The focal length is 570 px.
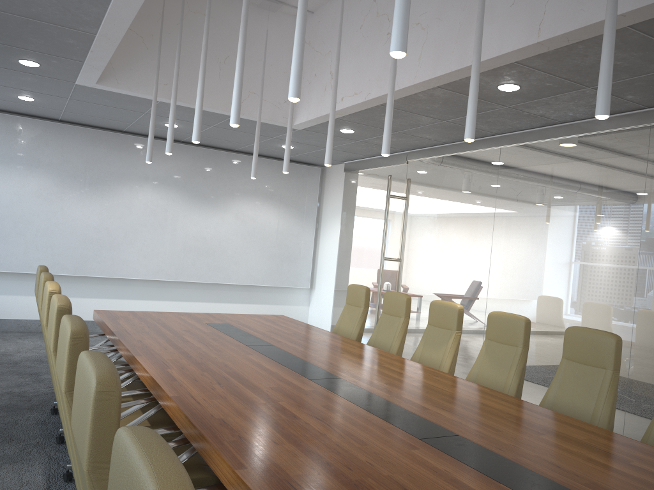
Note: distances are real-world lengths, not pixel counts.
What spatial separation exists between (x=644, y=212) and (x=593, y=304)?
108 cm

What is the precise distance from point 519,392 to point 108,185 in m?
7.62

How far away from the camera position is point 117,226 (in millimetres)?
9703

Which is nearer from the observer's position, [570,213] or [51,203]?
[570,213]

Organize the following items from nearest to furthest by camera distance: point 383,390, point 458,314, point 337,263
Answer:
point 383,390 < point 458,314 < point 337,263

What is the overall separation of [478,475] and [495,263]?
5.19m

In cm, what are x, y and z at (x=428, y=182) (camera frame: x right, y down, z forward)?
(155, -95, 867)

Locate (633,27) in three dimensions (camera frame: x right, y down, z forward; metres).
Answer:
(2.08, -1.48, 3.85)

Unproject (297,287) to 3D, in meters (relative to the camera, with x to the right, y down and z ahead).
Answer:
(-0.60, 0.86, 11.41)

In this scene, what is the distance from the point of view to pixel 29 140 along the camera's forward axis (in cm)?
901

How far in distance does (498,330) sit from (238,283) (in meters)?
6.74

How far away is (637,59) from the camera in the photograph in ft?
14.5

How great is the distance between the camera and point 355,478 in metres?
2.28

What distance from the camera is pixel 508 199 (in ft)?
23.7

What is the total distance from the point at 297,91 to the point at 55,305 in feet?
5.73

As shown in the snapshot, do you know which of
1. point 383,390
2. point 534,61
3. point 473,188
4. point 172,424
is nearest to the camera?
point 383,390

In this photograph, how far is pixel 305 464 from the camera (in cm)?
237

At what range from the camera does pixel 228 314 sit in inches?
274

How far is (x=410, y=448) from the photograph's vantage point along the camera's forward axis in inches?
106

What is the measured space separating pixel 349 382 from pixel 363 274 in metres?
6.14

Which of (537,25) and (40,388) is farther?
(40,388)

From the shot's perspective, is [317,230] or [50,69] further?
[317,230]

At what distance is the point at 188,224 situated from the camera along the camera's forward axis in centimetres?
1029
